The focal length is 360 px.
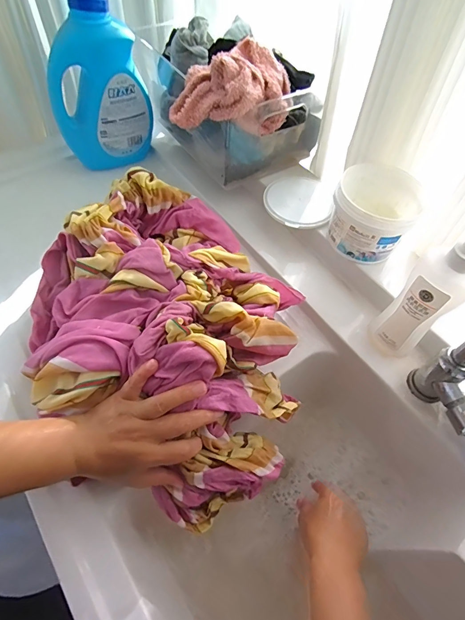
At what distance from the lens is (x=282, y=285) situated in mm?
486

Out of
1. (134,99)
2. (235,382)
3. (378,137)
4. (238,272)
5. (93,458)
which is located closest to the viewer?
(93,458)

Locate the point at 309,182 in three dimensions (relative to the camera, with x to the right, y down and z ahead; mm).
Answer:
(143, -237, 660)

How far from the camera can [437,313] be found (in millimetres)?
427

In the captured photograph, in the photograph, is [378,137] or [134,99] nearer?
[378,137]

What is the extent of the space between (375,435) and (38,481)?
0.477 metres

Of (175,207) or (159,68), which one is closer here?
(175,207)

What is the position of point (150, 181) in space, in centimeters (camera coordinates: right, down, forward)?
(-11.6, -18.4, 50.9)

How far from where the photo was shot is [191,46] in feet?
1.965

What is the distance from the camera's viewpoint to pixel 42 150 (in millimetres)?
751

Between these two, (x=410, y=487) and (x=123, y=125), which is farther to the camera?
(x=123, y=125)

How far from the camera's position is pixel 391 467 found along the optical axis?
55.0cm

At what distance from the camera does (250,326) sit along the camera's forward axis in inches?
14.80

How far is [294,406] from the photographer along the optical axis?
17.30 inches

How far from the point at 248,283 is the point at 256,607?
1.376 ft

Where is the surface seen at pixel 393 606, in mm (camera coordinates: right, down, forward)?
(213, 392, 470)

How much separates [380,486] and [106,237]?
0.539 m

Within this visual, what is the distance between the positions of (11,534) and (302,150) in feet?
4.943

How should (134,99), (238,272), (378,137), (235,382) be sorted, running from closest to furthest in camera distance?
1. (235,382)
2. (238,272)
3. (378,137)
4. (134,99)

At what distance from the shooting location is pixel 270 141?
637mm

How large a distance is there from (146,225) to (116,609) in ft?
1.513

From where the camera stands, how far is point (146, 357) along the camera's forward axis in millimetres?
351

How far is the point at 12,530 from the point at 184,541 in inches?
43.36
